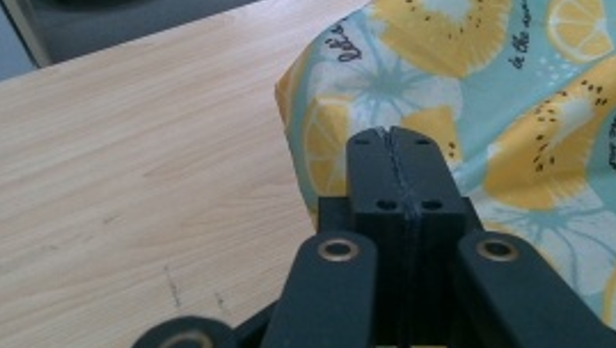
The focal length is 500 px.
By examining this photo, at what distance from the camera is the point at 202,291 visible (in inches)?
11.35

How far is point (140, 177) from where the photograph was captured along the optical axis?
1.160 feet

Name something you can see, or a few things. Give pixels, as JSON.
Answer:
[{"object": "cloth", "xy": [594, 97]}]

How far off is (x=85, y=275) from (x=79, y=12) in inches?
65.52

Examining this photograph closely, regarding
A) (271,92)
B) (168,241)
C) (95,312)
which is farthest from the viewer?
(271,92)

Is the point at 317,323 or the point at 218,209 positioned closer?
the point at 317,323

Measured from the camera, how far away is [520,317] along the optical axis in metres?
0.058

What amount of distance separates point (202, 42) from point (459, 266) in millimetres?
439

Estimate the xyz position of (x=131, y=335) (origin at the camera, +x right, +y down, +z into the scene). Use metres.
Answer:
(-0.093, 0.085, 0.274)

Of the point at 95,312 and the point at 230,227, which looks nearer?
the point at 95,312

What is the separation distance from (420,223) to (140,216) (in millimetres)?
281

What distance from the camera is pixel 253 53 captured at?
45.0cm

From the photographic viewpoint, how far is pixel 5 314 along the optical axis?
0.289m

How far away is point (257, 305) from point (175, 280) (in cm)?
5.2

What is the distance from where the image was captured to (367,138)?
0.104 meters

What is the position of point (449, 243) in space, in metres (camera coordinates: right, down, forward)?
(0.023, 0.011, 0.080)

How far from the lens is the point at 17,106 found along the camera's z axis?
0.419 meters

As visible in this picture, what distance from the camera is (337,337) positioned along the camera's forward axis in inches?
2.24
